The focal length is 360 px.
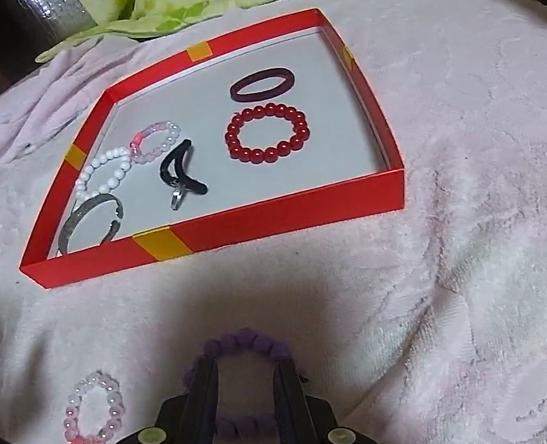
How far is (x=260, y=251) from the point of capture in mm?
197

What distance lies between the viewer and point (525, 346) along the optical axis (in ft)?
0.408

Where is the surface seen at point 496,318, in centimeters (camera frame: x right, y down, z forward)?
(10.3, 3.9, 13.7)

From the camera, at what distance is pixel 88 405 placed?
168 mm

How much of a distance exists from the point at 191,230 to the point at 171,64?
0.272 metres

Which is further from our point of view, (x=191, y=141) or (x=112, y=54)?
(x=112, y=54)

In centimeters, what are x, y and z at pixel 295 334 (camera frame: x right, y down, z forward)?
(1.1, 5.2, 16.2)

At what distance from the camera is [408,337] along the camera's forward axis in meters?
0.146

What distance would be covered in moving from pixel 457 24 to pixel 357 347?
1.200 ft

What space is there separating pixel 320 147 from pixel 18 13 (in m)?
1.107

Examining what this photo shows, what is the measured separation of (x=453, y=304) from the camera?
0.144 metres

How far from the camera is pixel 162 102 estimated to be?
1.152ft

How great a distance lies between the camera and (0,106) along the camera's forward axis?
1.839 ft

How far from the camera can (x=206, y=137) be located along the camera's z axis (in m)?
0.279

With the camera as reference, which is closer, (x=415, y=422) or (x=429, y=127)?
(x=415, y=422)

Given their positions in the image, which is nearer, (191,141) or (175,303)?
(175,303)

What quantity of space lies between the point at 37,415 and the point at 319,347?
0.620 feet
